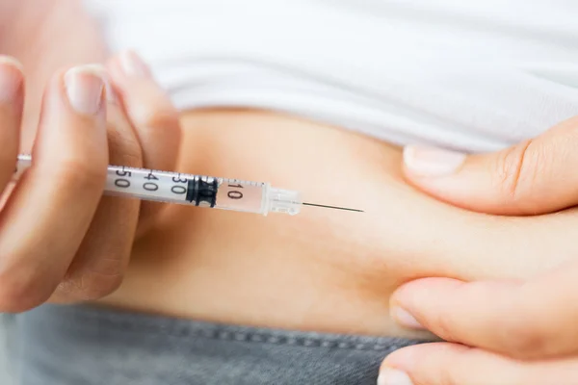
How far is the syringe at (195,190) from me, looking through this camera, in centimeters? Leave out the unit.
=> 17
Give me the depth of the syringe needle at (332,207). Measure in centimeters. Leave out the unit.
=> 17
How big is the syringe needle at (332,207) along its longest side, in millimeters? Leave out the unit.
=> 13
